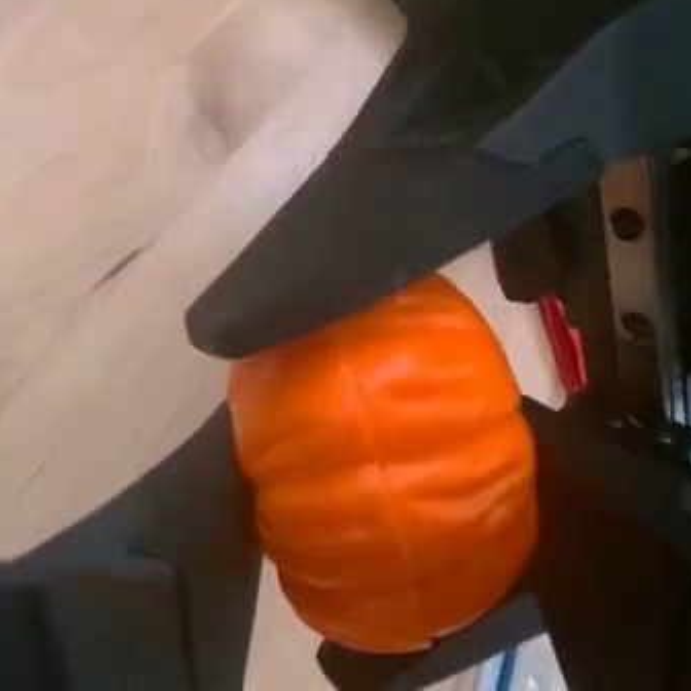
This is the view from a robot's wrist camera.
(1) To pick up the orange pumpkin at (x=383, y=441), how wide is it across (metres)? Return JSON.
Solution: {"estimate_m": 0.036}
